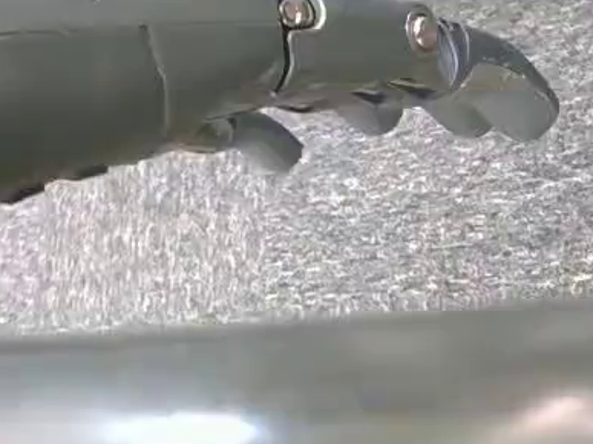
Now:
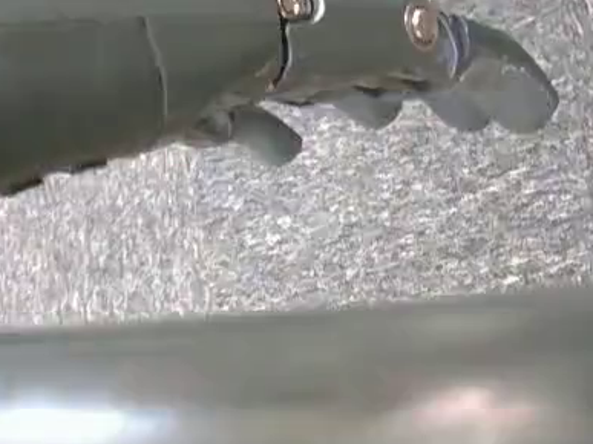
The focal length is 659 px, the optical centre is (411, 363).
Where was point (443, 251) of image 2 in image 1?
[514, 238]
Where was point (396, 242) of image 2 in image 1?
[465, 221]
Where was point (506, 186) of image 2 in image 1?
[591, 177]
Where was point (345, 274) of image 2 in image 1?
[407, 247]
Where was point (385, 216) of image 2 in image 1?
[457, 192]
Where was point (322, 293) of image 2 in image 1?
[381, 262]
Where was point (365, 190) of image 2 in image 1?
[440, 162]
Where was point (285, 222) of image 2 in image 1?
[352, 184]
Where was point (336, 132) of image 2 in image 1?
hidden
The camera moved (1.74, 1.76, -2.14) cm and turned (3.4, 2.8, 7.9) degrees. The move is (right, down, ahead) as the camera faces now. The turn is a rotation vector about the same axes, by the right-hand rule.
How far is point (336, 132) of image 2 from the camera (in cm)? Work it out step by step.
Match in image 1: hidden, so can't triangulate
Depth by eye ≈ 60.7 cm
